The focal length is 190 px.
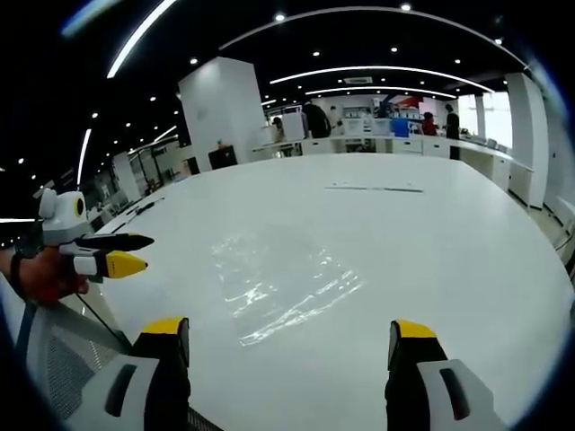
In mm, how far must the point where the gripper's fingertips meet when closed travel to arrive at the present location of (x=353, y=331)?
91

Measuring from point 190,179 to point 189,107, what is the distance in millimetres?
1769

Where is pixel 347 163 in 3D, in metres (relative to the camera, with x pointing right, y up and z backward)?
(0.265, 0.292, -0.798)

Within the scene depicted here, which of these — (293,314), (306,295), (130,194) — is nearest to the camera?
(293,314)

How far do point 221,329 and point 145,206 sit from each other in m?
1.09

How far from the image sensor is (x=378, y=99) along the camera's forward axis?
15.892 feet

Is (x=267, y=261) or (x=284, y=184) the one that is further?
(x=284, y=184)

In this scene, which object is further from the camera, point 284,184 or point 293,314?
point 284,184

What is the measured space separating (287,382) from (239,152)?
263.2cm

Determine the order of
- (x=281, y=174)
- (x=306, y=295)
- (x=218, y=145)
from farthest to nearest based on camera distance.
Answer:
1. (x=218, y=145)
2. (x=281, y=174)
3. (x=306, y=295)

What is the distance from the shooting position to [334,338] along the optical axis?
16.9 cm

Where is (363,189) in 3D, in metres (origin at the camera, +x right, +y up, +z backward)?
(0.215, 0.113, -0.508)

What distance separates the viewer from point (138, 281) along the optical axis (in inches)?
11.91

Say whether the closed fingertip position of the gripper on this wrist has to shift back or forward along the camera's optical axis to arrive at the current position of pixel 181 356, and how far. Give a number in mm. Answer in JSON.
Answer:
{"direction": "back", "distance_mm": 68}

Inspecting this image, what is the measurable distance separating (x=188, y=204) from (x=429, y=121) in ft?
14.74

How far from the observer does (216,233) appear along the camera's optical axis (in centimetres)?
42.5

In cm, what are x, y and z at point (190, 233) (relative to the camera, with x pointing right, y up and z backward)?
(-26.5, -1.3, -45.9)

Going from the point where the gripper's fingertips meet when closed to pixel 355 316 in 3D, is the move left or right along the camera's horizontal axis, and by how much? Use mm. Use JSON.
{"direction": "right", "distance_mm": 63}

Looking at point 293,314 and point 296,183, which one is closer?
point 293,314

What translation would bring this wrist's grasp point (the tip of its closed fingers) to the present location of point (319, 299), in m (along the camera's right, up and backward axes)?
(0.026, -0.033, -0.092)

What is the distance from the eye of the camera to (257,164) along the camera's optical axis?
1172 millimetres

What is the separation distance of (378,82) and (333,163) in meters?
5.85

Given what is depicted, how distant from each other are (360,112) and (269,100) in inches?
123.73

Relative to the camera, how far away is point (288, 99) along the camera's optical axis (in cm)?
489.9

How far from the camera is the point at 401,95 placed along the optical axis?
4332mm

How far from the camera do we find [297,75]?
11.560ft

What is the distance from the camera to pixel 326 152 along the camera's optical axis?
215.5 cm
